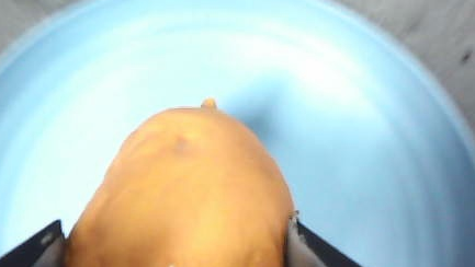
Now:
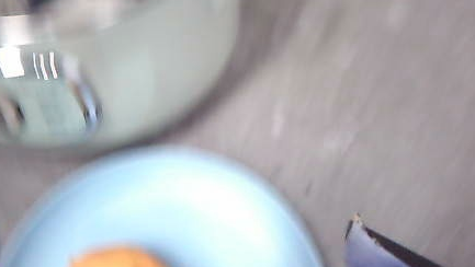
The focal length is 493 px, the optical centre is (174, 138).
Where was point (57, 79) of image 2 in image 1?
out of view
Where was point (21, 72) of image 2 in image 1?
out of view
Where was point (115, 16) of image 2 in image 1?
out of view
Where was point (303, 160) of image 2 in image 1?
[464, 2]
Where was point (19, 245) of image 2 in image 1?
out of view
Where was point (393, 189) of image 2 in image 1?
out of view
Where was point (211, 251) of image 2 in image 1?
[291, 149]
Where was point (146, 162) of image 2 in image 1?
out of view
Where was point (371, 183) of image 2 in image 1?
out of view
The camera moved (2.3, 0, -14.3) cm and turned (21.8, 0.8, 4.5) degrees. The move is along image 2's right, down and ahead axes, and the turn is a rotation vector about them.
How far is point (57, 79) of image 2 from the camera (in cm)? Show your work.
Match in image 1: out of view, so can't triangulate
Depth ≈ 28.3 cm
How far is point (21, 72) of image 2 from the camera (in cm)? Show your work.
Match in image 1: out of view, so can't triangulate
Depth ≈ 28.1 cm
